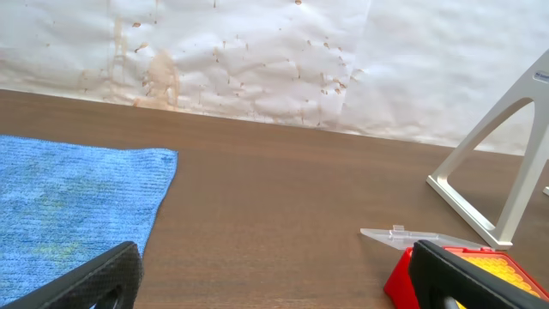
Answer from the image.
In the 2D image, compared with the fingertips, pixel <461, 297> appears lower.
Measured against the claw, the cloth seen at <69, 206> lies left.
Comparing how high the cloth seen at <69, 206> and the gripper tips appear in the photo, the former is higher.
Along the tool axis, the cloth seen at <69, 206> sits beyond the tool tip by 16.9 cm.
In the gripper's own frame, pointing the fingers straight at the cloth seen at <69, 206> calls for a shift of 23.7 cm left and 11.8 cm down.
